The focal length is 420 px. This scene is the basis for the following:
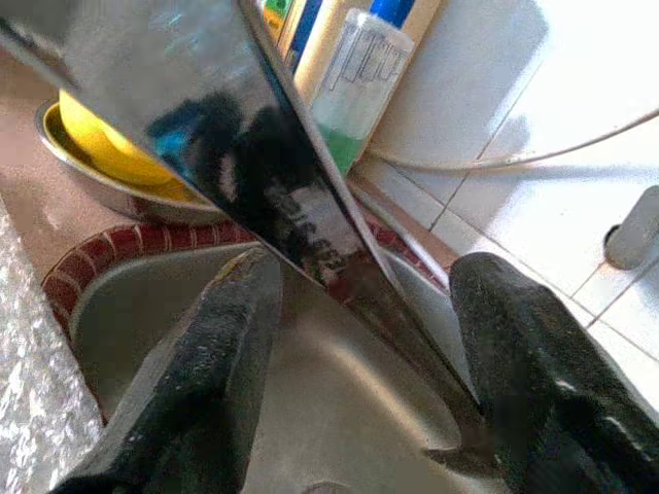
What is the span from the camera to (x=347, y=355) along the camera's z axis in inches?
17.87

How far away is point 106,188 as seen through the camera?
25.8 cm

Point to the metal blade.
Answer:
(300, 221)

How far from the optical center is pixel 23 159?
0.868 feet

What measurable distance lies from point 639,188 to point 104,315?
1.458ft

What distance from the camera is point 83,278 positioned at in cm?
22.1

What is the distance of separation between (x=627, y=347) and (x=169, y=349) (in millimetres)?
453

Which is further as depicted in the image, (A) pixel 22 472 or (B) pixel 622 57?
(B) pixel 622 57

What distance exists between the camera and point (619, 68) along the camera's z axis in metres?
0.37

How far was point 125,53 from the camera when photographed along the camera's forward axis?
0.06 m

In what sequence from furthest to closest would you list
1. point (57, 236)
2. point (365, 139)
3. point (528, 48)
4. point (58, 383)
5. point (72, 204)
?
point (528, 48), point (365, 139), point (72, 204), point (57, 236), point (58, 383)

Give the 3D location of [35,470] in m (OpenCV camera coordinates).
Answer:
(-0.086, 0.067, 0.120)

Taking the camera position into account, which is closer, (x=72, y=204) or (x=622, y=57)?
(x=72, y=204)

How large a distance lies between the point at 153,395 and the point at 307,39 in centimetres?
36.4

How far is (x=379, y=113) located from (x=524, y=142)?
17.3cm

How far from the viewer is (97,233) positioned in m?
0.24

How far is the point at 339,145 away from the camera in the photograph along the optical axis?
36.0 centimetres

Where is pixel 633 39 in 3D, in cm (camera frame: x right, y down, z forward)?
(27.4, -18.1, 36.7)
